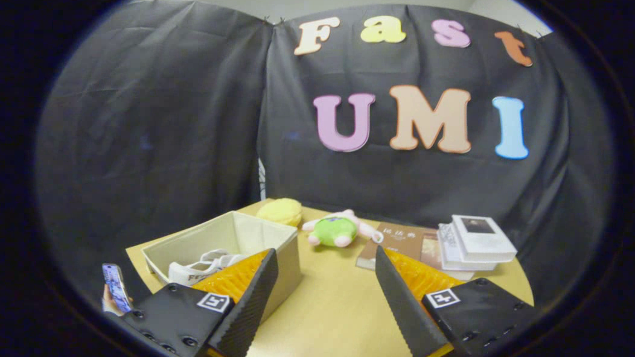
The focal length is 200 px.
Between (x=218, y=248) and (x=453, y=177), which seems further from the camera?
(x=453, y=177)

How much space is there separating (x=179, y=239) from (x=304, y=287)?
0.310 m

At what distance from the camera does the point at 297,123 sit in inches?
42.29

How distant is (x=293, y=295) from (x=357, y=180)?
0.725 metres

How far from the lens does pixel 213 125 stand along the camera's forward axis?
87.0 cm

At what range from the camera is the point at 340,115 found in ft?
3.177

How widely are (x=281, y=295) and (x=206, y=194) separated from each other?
0.754 m

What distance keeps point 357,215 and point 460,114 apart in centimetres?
78.1

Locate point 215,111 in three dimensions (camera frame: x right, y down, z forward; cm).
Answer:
(-52.5, -38.8, 85.9)

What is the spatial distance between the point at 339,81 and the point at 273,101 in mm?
429

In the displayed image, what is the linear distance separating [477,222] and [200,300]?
74.8 cm

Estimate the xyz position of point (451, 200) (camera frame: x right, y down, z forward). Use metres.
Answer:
(0.616, 0.119, 0.763)

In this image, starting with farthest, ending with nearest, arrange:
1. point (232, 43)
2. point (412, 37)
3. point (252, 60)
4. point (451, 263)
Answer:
point (252, 60)
point (232, 43)
point (412, 37)
point (451, 263)

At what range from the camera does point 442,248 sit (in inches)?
18.81

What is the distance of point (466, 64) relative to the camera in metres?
0.590

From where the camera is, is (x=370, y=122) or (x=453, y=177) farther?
(x=370, y=122)

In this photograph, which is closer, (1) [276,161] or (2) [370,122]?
(2) [370,122]

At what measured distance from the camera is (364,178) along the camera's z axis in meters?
0.963

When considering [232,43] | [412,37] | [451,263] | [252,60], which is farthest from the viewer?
[252,60]

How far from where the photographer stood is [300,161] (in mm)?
1107

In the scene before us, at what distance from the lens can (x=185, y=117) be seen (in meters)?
0.710

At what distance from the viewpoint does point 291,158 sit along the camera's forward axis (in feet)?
3.693

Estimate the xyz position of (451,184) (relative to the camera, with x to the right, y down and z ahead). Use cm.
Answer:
(60.8, 3.5, 75.7)
